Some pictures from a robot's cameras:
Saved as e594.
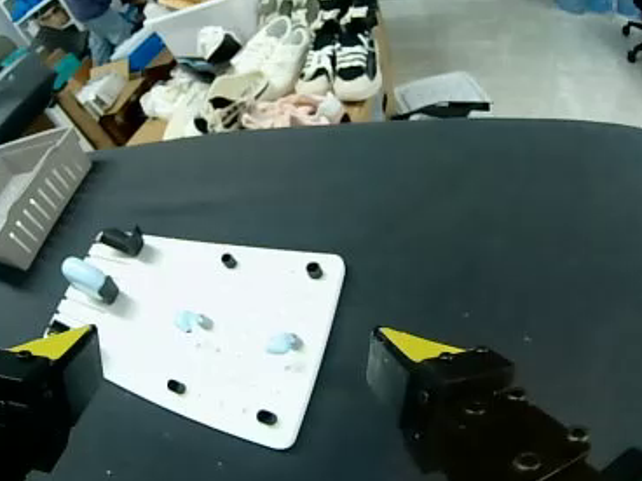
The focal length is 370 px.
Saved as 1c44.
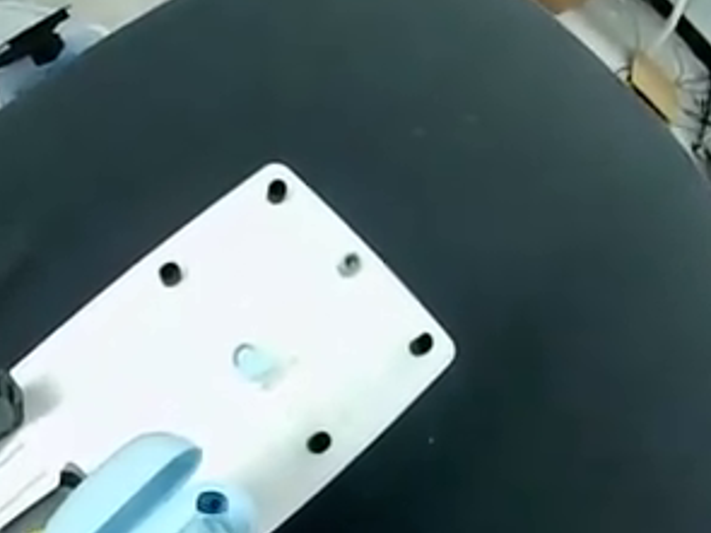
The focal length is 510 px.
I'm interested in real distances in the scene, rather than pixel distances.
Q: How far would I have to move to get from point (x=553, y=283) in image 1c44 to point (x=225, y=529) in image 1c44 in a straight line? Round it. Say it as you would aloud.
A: thirty centimetres
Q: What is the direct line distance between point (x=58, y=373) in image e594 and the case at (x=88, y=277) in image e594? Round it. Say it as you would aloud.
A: twenty-eight centimetres
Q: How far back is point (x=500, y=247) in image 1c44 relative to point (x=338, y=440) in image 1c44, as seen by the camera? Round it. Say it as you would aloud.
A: eight centimetres
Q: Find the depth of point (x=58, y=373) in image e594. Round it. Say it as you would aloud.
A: six centimetres
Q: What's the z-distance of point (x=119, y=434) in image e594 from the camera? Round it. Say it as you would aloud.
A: twenty-five centimetres
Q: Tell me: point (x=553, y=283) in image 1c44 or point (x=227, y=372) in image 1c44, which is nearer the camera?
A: point (x=227, y=372) in image 1c44
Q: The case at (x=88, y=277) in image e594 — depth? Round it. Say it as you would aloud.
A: twenty-nine centimetres
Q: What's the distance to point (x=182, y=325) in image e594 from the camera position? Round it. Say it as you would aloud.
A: twenty-six centimetres
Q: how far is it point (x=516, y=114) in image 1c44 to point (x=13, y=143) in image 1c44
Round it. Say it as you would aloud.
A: thirty-eight centimetres
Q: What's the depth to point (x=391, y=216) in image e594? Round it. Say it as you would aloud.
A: thirty-two centimetres
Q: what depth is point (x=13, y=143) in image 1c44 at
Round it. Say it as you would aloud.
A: twenty-eight centimetres
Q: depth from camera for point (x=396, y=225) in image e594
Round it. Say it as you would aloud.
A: thirty-two centimetres
